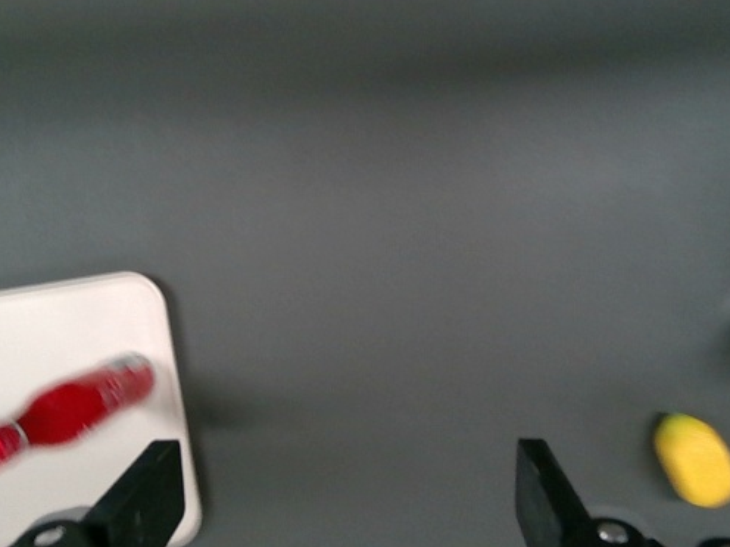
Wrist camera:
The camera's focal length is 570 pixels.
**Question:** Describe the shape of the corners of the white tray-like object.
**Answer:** Its visible corners are rounded.

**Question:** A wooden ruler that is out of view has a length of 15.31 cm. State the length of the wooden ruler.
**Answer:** The wooden ruler is 15.31 cm long.

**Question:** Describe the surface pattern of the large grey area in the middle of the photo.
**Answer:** The grey surface is plain, with no bold pattern, just soft changes in shading.

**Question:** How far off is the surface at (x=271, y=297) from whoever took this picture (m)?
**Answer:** 0.545 metres.

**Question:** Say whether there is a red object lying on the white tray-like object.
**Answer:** Yes, a red object is lying on it.

